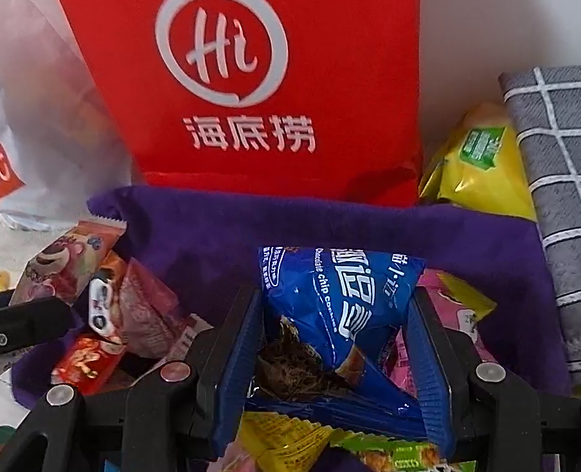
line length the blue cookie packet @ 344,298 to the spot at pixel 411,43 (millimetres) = 147
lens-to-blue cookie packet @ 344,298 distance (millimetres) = 108
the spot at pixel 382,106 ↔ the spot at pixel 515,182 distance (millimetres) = 113
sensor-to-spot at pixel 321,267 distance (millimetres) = 114
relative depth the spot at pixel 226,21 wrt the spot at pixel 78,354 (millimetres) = -41
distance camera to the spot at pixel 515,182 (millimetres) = 240
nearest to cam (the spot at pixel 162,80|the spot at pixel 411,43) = spot at pixel 411,43
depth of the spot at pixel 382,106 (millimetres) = 215
